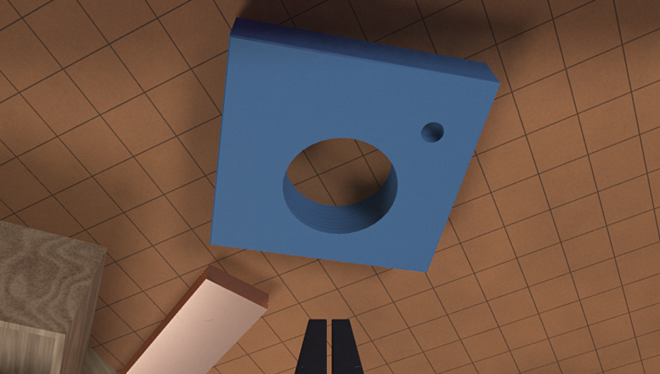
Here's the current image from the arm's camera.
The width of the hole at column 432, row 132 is 0.3 inches.
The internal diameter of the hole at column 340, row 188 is 1.5 inches.
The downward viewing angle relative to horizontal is 56°.
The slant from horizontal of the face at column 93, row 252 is 90°.
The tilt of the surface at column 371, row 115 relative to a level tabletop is 0°.
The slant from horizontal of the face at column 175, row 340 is 0°.
